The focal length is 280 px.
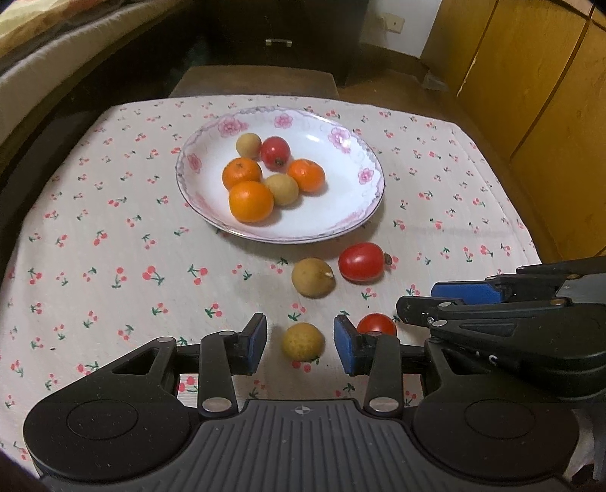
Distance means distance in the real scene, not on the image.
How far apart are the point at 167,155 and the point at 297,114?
0.493 feet

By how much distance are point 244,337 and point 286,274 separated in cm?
11.0

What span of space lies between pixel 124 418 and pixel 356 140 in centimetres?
29.3

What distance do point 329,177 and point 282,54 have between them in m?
0.867

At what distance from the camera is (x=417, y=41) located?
105.1cm

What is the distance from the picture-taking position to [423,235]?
261 millimetres

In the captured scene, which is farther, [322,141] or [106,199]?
[322,141]

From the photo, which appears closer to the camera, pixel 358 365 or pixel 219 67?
pixel 358 365

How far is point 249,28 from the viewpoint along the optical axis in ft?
2.400

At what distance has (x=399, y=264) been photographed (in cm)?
23.9

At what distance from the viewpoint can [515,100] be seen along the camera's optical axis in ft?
2.004

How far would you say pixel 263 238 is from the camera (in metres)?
0.189

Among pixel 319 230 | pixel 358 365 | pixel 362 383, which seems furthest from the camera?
pixel 319 230

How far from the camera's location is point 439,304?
147 mm

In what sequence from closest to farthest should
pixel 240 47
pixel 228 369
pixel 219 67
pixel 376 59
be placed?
pixel 228 369
pixel 219 67
pixel 240 47
pixel 376 59

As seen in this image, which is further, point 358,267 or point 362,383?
point 358,267

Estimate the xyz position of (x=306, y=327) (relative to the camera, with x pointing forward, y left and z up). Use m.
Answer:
(0.181, -0.003, -0.047)

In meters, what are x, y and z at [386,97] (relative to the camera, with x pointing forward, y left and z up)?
(1.001, -0.347, 0.654)

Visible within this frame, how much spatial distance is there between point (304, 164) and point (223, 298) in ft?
0.442

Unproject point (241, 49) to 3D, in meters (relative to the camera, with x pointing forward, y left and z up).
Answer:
(0.801, 0.221, 0.740)

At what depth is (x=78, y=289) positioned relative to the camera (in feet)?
0.577

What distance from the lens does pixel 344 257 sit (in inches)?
8.34

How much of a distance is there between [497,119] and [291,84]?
0.766m
